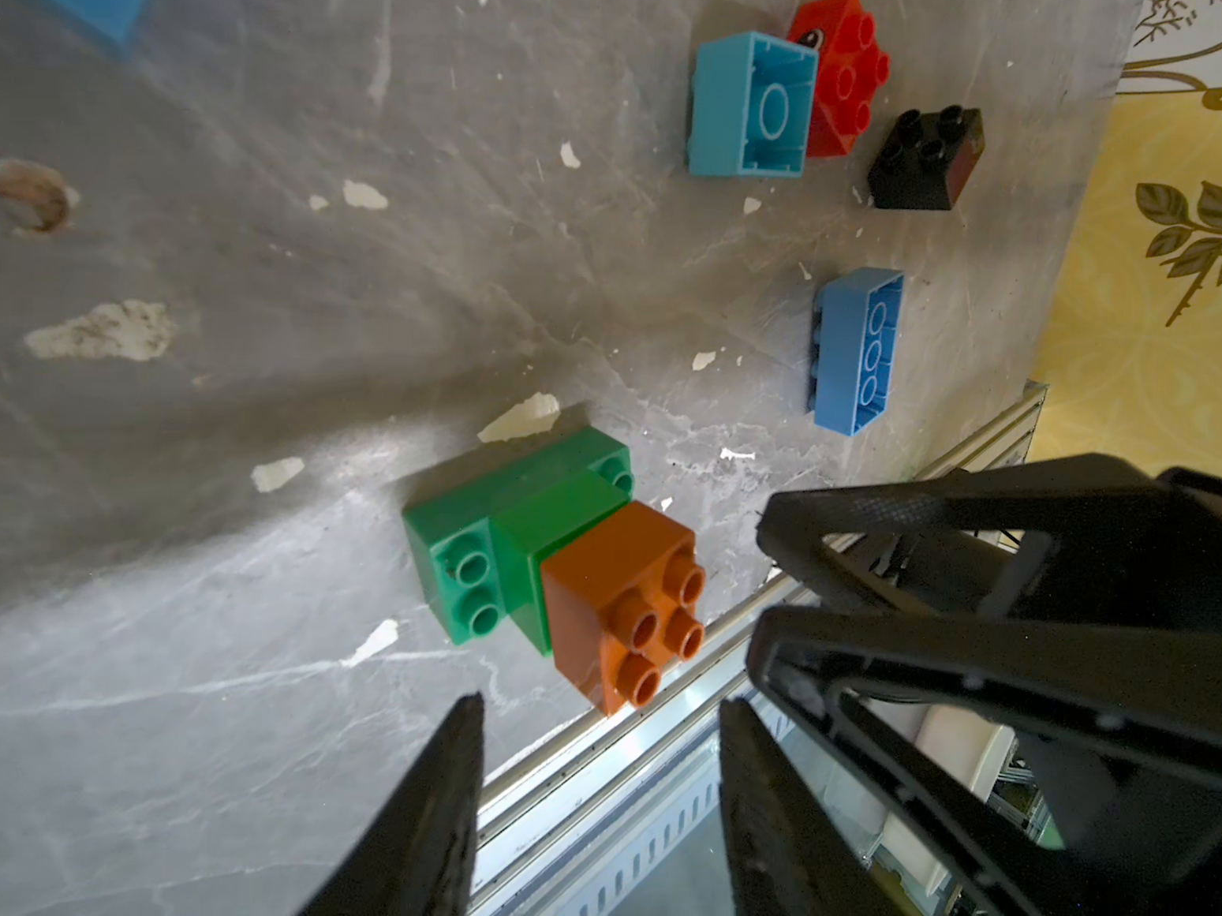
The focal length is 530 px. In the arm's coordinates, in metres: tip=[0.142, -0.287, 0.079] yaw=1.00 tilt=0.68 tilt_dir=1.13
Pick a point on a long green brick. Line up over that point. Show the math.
Long green brick: at (450, 536)
Going straight down, the gripper lands at: (470, 586)
Gap right in the picture ≈ -0.002 m
Gap up in the picture ≈ 0.013 m
Picture right, in the arm's axes = (cos(yaw), sin(yaw)) = (cos(1.00), sin(1.00)) = (0.540, 0.841)
Picture up, in the arm's axes = (-sin(yaw), cos(yaw)) = (-0.841, 0.540)
Move = gap right · picture right + gap up · picture up = -0.002 · (0.540, 0.841) + 0.013 · (-0.841, 0.540) = (-0.012, 0.005) m
Target = tip + move = (0.142, -0.287) + (-0.012, 0.005) = (0.130, -0.282) m
Length of the move = √((-0.012)² + 0.005²) = 0.013 m
Already lined up (within 0.02 m)? 0.013 < 0.02, so yes
